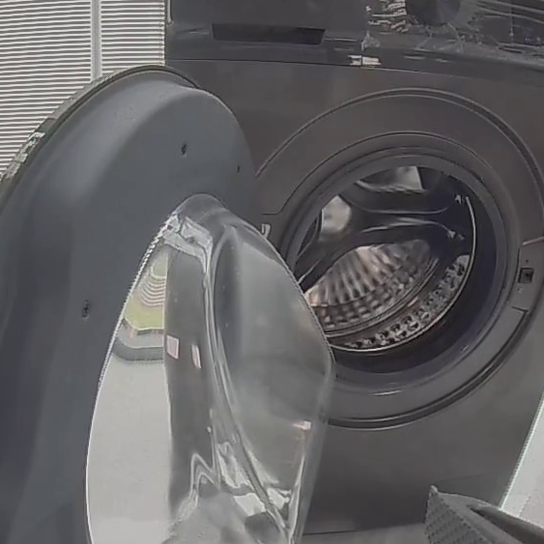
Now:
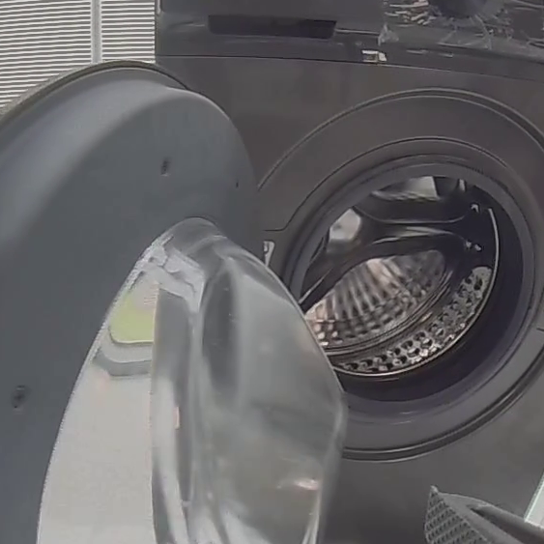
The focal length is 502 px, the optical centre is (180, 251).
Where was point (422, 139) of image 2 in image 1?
[402, 134]
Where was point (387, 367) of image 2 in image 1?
[376, 345]
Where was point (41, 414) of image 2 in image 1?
[97, 328]
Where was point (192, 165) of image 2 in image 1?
[204, 150]
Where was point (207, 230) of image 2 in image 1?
[213, 204]
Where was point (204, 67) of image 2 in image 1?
[207, 69]
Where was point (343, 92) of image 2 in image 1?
[331, 91]
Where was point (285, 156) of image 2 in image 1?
[280, 148]
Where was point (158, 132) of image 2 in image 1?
[178, 123]
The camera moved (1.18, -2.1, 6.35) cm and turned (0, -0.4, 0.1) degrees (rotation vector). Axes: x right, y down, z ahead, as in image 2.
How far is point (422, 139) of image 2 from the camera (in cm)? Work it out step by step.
Match in image 1: (402, 134)
Lens distortion: too large to triangulate
Depth ≈ 47.5 cm
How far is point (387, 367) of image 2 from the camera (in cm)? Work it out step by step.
Match in image 1: (376, 345)
Lens distortion: too large to triangulate
Depth ≈ 64.7 cm
